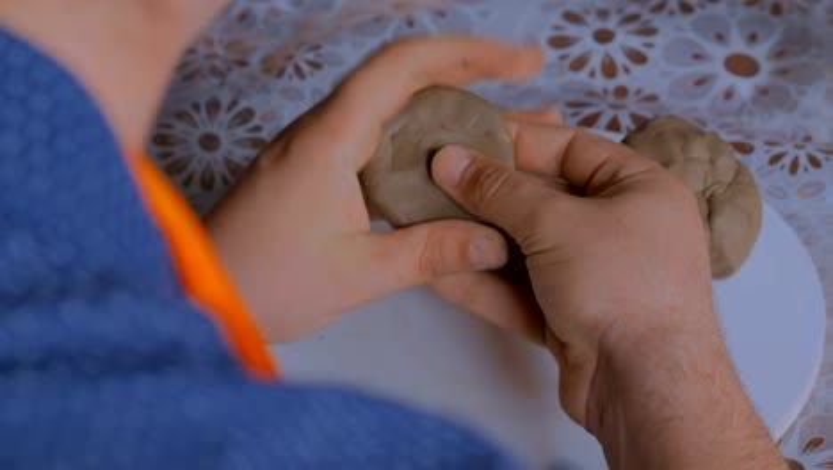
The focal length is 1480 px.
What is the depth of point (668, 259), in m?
0.662
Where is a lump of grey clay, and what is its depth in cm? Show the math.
Position in the image: (707, 186)
Edge pixels: (663, 118), (750, 251)
Apparent span = sqrt((750 - 663)^2 + (251 - 118)^2) = 159 px
Physical span: about 8.0 cm
Depth = focal length * physical span / apparent span = 1480 * 8.0 / 159 = 74.5 cm
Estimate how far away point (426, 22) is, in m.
0.906
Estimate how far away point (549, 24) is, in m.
0.904
